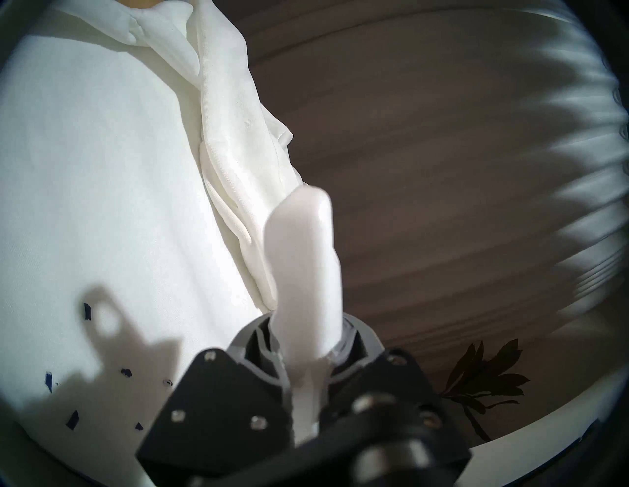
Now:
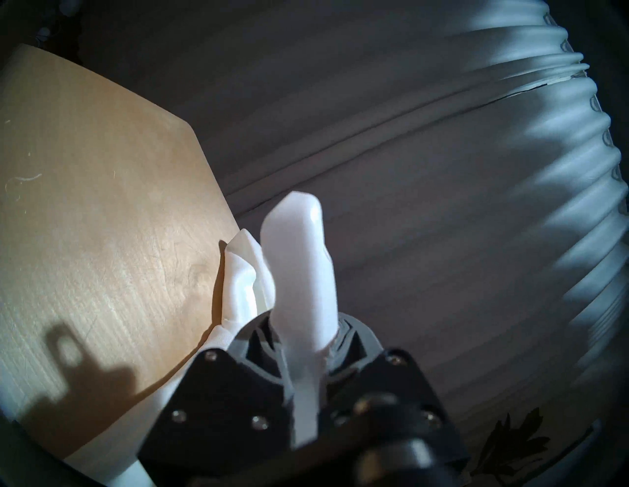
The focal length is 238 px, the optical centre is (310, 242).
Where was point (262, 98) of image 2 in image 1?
out of view
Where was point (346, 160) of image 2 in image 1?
[342, 26]
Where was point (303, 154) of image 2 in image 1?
[294, 14]
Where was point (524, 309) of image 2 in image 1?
[512, 231]
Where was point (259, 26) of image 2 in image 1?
out of view
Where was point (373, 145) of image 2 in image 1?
[374, 14]
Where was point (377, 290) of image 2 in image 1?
[359, 182]
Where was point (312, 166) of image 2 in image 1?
[302, 27]
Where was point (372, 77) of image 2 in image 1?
out of view
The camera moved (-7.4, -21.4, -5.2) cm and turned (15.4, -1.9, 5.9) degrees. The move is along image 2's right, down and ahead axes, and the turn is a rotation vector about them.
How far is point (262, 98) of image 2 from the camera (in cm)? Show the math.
In image 1: out of view, so can't triangulate
Depth ≈ 91.8 cm
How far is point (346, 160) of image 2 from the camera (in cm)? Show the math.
In image 1: (342, 26)
Lens distortion: too large to triangulate
Depth ≈ 95.6 cm
